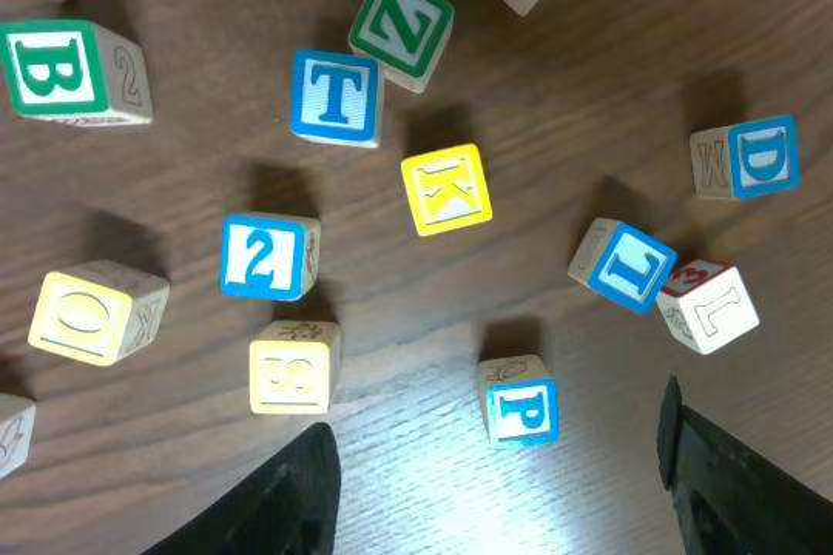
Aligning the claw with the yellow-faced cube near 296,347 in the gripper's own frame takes 8 cm left and 4 cm down.
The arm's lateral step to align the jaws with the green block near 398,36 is 3 cm left.
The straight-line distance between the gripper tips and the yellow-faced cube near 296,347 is 13 cm.
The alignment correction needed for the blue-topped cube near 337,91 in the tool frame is 6 cm left and 6 cm up.
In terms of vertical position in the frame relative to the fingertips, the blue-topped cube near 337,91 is further up.
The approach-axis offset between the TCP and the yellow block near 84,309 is 9 cm.
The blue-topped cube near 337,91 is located 15 cm from the end effector's fingertips.
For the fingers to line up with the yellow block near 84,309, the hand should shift 15 cm left.
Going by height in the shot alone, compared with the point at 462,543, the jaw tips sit higher.
